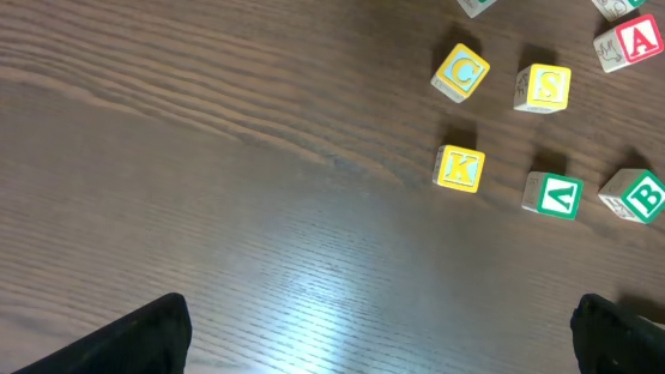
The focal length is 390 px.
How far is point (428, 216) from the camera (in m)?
0.318
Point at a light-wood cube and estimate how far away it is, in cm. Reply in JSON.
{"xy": [540, 95], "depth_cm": 28.3}
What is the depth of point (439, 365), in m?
0.324
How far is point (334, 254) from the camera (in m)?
0.319
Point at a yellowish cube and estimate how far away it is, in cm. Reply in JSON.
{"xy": [459, 166], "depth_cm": 28.5}
